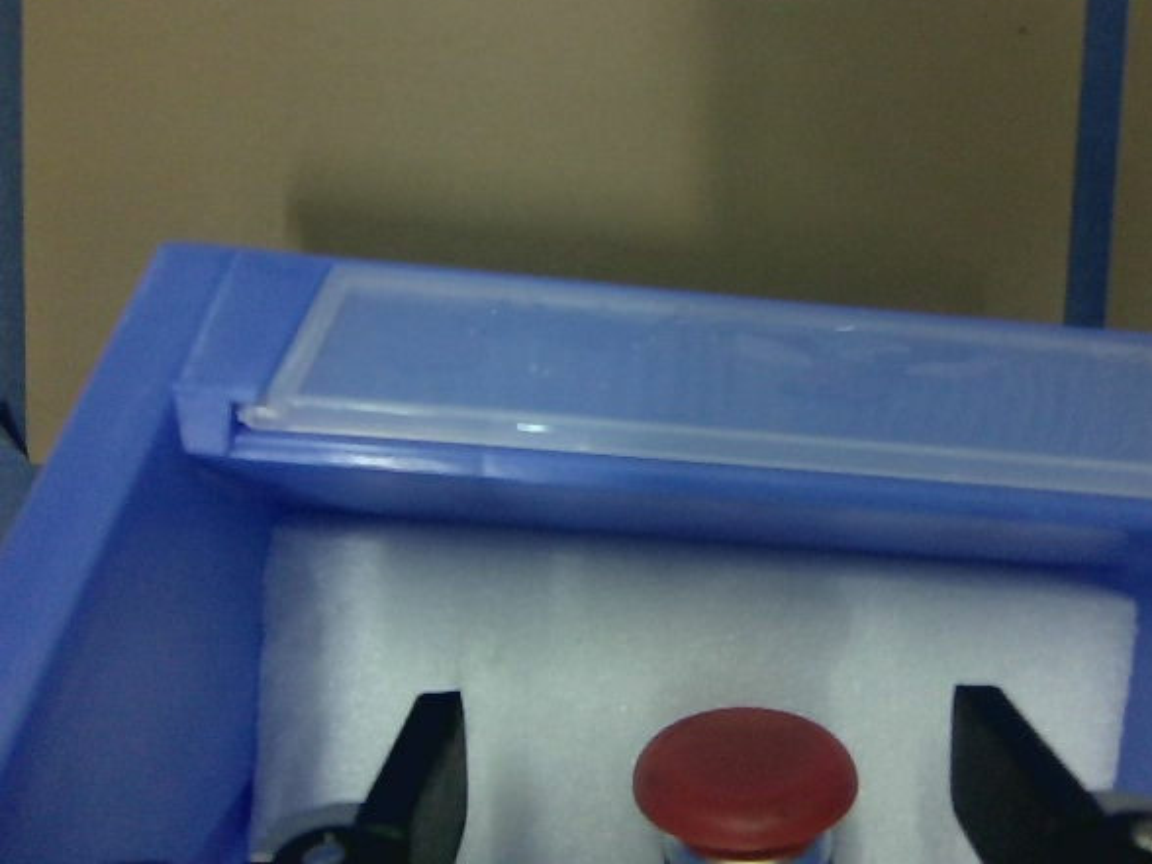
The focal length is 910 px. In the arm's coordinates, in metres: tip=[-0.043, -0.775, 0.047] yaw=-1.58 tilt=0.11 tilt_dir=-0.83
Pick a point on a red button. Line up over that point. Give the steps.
Red button: at (747, 784)
Going straight down, the gripper lands at: (701, 719)
Offset right in the image: about 0.006 m
Offset up in the image: about -0.006 m
Image right, in the arm's axes = (cos(yaw), sin(yaw)) = (cos(-1.58), sin(-1.58)) = (-0.009, -1.000)
Image up, in the arm's axes = (-sin(yaw), cos(yaw)) = (1.000, -0.009)
Move = offset right * image right + offset up * image up = 0.006 * (-0.009, -1.000) + (-0.006) * (1.000, -0.009) = (-0.006, -0.006) m
Target = tip + move = (-0.043, -0.775) + (-0.006, -0.006) = (-0.049, -0.781) m
Length of the move = sqrt((-0.006)^2 + (-0.006)^2) = 0.008 m
Already lined up (within 0.02 m)? 0.008 < 0.02, so yes
